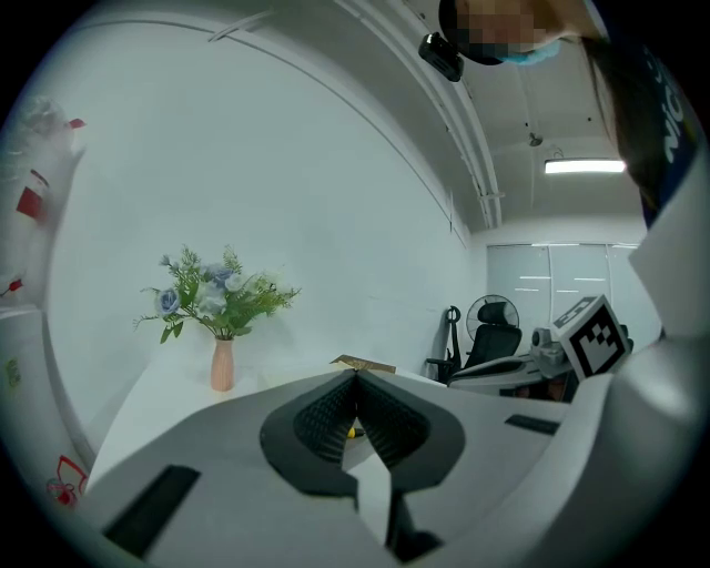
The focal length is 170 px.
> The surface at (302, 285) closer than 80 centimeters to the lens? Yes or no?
Yes
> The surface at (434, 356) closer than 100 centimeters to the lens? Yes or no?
No
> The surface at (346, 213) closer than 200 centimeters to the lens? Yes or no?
Yes
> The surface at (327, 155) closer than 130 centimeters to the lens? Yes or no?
Yes
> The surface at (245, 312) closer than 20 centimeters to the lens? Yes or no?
No
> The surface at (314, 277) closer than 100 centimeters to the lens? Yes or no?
Yes
